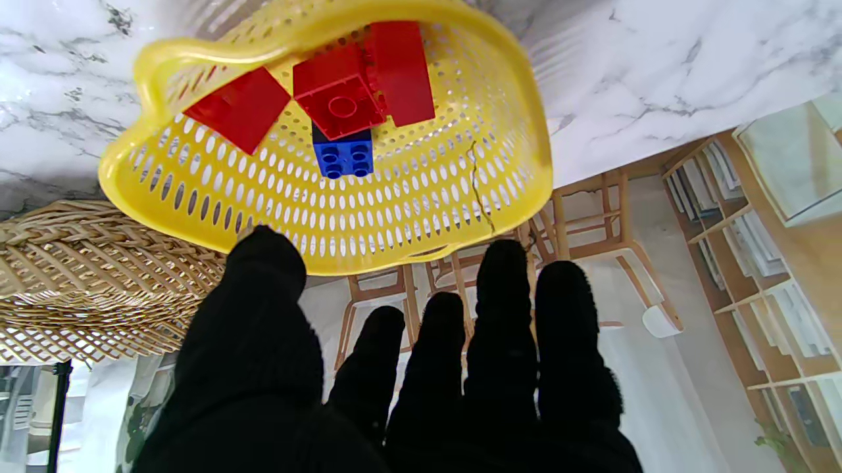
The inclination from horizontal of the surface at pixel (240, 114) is 46°.
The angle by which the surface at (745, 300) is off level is 84°.
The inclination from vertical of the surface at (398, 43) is 62°.
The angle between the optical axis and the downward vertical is 68°.
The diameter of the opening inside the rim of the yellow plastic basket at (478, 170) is 6.5 inches.
